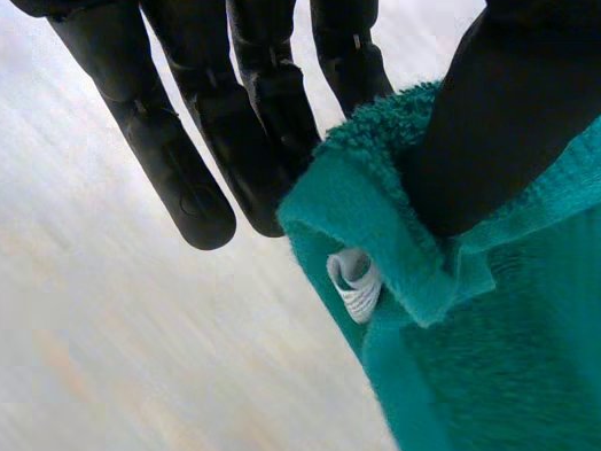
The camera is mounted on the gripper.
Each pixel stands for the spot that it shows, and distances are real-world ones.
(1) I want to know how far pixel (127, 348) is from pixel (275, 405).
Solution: About 17.0 cm.
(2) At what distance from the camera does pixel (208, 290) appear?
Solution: About 51.0 cm.
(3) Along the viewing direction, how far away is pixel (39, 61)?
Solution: 65.5 cm or so.
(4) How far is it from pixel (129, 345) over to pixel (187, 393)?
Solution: Roughly 8.2 cm in a straight line.
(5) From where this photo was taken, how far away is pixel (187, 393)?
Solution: The camera is 46.5 cm from pixel (187, 393).
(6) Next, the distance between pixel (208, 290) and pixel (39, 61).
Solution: About 42.4 cm apart.
